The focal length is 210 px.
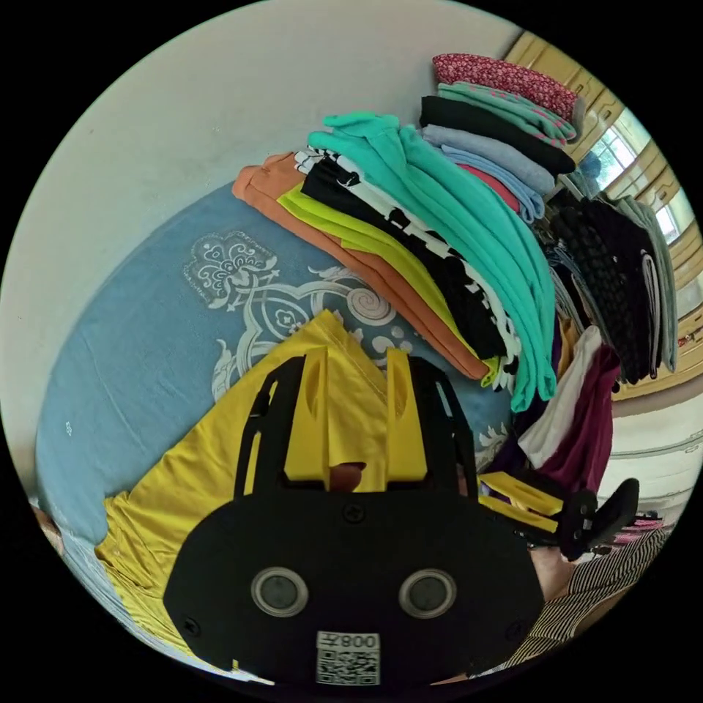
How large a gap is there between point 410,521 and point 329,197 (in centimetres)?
25.1

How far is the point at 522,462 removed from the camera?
21.5 cm

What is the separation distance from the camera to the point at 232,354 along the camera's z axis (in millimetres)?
202

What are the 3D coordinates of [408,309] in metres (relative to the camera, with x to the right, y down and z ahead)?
(0.062, -0.055, 0.226)

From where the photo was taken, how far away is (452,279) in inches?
6.81

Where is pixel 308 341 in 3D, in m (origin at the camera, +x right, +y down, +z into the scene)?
(-0.048, -0.017, 0.219)

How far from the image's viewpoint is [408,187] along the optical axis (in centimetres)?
12.7

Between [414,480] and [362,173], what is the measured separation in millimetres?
218

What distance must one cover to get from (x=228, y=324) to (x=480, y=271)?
254mm

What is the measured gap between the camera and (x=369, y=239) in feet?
0.62

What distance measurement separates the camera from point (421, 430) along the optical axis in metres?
0.07

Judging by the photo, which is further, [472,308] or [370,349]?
[370,349]

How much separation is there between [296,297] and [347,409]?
0.14 metres

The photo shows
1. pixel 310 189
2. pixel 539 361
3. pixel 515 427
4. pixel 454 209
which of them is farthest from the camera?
pixel 515 427

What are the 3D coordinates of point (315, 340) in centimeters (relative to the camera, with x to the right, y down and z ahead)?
(-4.1, -1.9, 22.1)

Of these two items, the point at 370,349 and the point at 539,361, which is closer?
the point at 539,361

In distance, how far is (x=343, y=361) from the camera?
0.727 ft

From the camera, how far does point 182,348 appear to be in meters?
0.19

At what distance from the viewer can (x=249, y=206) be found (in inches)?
9.95

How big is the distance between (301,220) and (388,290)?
0.419 feet

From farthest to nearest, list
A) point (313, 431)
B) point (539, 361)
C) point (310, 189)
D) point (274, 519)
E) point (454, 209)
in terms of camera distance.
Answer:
point (310, 189) → point (539, 361) → point (454, 209) → point (313, 431) → point (274, 519)

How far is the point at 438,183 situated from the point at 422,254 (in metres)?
0.07

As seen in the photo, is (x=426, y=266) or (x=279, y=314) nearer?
(x=426, y=266)
